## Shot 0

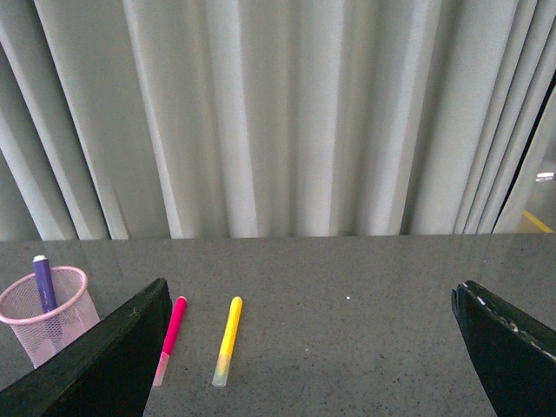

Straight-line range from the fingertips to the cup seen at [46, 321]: 36.3 cm.
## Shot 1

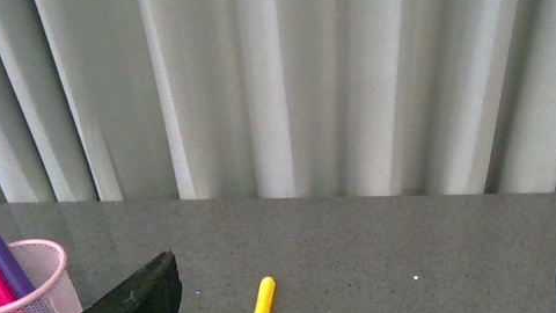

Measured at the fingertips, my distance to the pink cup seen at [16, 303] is 34.8 cm.
